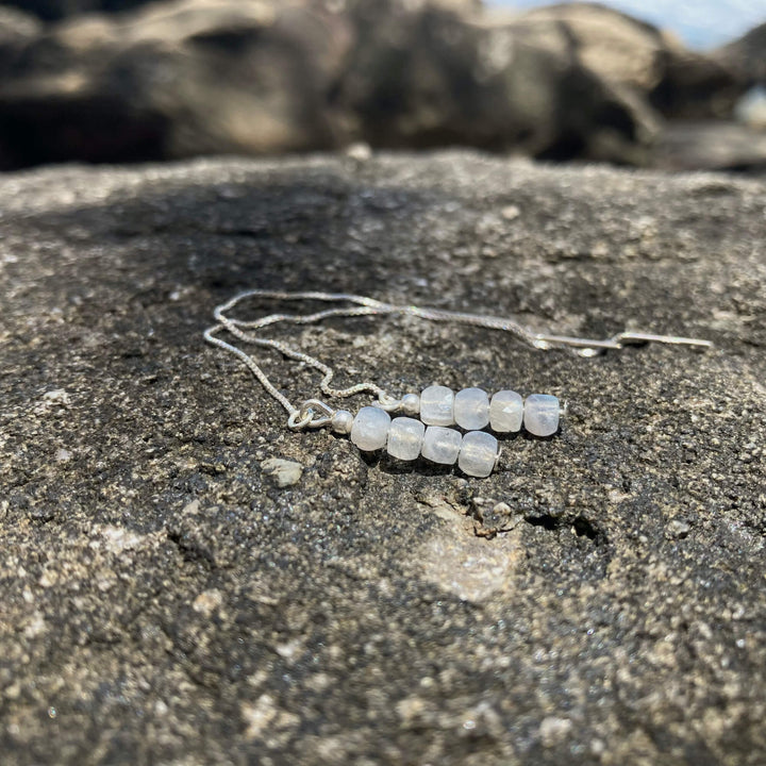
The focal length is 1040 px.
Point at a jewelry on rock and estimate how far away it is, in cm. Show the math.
Pixel: (413, 404)
Edges: (204, 336), (711, 345)
Size in the image = √((711 - 204)² + (345 - 336)²) = 507 px
True size ≈ 5.7 cm
Distance = focal length · true size / size in the image = 1040 · 5.7 / 507 = 11.7 cm
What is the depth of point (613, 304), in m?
0.133
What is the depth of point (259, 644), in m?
0.100
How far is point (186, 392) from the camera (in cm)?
12.0
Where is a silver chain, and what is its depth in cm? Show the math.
Pixel: (375, 306)
Edges: (209, 340), (706, 340)
Size in the image = 706 - 209 = 497 px
True size ≈ 6.1 cm
Distance = focal length · true size / size in the image = 1040 · 6.1 / 497 = 12.8 cm
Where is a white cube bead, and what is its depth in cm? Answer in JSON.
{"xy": [478, 453], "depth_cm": 11.5}
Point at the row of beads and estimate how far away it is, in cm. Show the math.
Pixel: (419, 440)
Edges: (332, 419), (496, 458)
Size in the image = √((496 - 332)² + (458 - 419)²) = 169 px
True size ≈ 1.9 cm
Distance = focal length · true size / size in the image = 1040 · 1.9 / 169 = 11.7 cm
